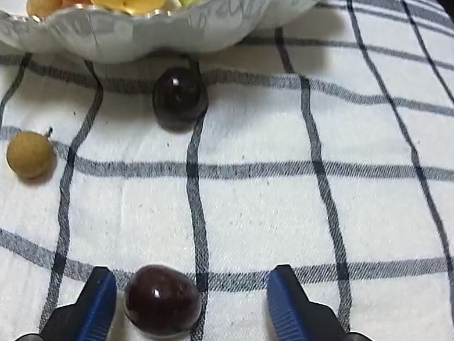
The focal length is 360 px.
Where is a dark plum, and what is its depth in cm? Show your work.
Position in the image: (163, 301)
Edge pixels: (126, 287), (198, 318)
Apparent size = √((198 - 126)² + (318 - 287)²) = 78 px
Physical size ≈ 2.7 cm
Depth = focal length · physical size / apparent size = 360 · 2.7 / 78 = 12.5 cm
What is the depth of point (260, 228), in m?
0.152
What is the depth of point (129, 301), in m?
0.118
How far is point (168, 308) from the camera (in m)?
0.114
